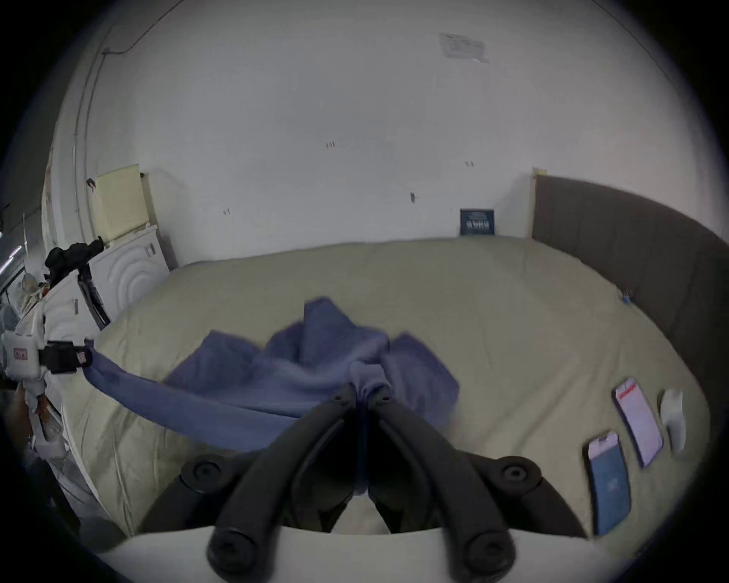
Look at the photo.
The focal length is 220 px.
Query: Say the depth of point (423, 208). Answer in millimeters. Tell me briefly.
Result: Roughly 905 millimeters.
Query: How far is point (458, 178) from me, looking through this camera in millimeters? Tell me briefly.
Result: The depth is 818 millimeters.
Query: Let me know the depth of point (527, 149). Answer in millimeters. Tell me briefly.
Result: I'd estimate 683 millimeters.
Query: From where this photo was taken, how far away is point (496, 435) in millimeters? Tell me briefly.
Result: Roughly 189 millimeters.
Query: In three-dimensional space, how far apart are point (496, 435) and point (544, 363) in millimeters? Tell me briefly.
Result: About 155 millimeters.
Query: Estimate the camera's range to point (544, 363). Answer in millimeters. Tell me briefly.
Result: Somewhere near 253 millimeters.
Query: I need to know: is point (310, 442) over 20 millimeters from the camera? Yes or no?
Result: Yes
